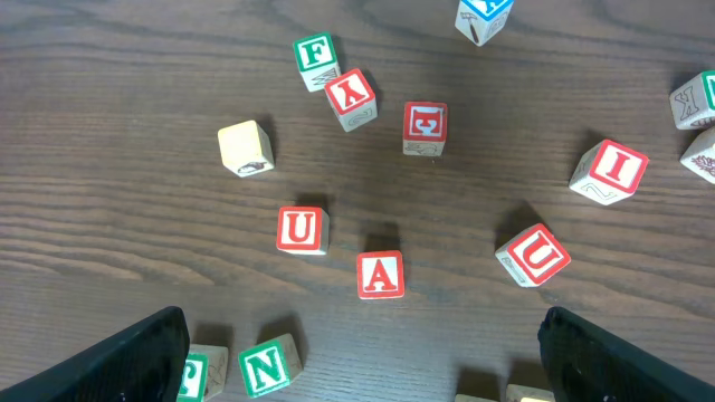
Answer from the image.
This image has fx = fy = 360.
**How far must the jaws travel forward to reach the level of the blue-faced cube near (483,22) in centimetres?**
23.9

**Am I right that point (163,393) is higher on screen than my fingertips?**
no

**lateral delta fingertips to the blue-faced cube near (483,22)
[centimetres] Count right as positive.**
9.5

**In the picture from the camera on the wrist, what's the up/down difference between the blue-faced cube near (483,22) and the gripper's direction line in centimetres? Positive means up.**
7.4

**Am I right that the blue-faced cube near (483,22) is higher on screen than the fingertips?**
yes

